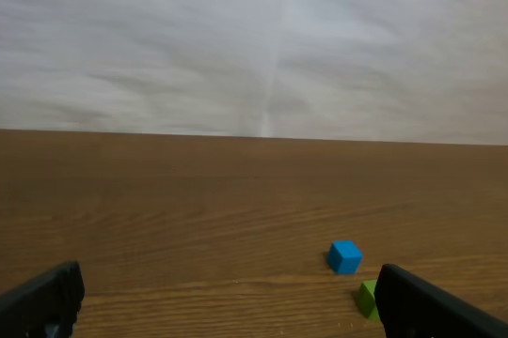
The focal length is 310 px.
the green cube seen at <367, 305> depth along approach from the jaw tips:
15.1 centimeters
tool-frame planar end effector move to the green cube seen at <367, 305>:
right 13.4 centimeters and down 18.7 centimeters
